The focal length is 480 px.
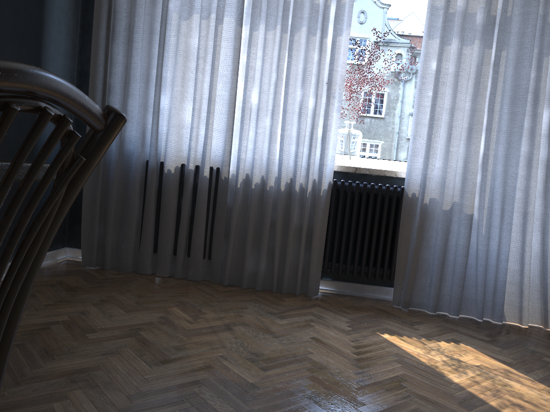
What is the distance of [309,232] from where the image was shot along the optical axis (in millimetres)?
2984

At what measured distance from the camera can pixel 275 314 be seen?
2540 mm

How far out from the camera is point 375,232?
116 inches

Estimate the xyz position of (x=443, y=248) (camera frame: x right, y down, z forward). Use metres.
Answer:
(1.00, 0.21, 2.84)

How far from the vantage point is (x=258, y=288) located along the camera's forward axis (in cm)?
298

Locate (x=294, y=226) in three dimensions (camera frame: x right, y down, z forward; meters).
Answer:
(0.12, 0.08, 2.93)

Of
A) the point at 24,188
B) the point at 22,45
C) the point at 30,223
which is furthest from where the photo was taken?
the point at 30,223

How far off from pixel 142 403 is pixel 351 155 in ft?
6.73

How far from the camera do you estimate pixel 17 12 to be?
2.58 m

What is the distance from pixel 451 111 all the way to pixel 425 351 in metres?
1.41

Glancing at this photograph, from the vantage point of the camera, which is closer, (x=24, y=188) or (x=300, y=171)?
(x=24, y=188)

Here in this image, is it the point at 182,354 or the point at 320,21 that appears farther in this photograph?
the point at 320,21

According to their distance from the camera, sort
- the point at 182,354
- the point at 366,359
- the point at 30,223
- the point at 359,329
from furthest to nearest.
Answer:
the point at 30,223
the point at 359,329
the point at 366,359
the point at 182,354

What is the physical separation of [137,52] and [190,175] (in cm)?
85

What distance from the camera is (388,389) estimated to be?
1.76 metres

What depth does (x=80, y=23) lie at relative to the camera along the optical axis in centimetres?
319

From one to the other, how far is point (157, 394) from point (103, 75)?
220cm

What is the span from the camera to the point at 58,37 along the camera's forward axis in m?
2.98

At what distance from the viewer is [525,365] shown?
84.6 inches

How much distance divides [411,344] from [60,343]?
1555 mm

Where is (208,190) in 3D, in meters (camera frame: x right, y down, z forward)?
(-0.42, -0.15, 3.03)

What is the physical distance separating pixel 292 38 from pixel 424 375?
199 cm

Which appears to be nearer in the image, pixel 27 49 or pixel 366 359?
pixel 366 359
